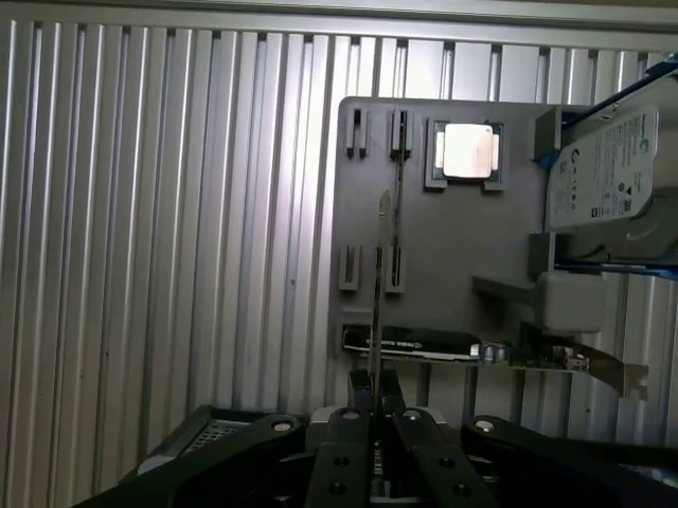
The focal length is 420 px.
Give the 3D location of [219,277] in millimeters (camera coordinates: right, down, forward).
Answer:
(-101, 16, 356)

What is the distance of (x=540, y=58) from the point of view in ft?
1.141

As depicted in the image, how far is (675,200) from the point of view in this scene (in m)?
0.201

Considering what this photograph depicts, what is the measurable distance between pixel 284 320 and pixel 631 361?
292mm

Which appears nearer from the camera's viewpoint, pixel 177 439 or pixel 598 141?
pixel 598 141

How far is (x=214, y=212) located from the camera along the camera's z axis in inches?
14.00

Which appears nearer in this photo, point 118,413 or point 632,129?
point 632,129

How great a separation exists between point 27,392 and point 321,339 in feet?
0.867

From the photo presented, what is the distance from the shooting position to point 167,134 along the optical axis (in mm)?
358

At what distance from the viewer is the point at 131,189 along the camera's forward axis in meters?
0.359

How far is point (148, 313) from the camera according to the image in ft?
1.177

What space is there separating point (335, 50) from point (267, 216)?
15.3 cm

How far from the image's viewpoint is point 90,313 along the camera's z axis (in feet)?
1.179

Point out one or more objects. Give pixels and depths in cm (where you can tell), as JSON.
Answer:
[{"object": "ram", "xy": [378, 287]}, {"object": "gray tray", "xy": [445, 266], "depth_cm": 34.0}]

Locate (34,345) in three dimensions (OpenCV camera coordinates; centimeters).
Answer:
(-26.7, 7.6, 36.2)

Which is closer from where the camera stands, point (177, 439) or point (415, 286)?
point (177, 439)

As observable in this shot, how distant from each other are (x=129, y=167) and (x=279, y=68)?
155mm

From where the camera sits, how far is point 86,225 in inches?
14.17
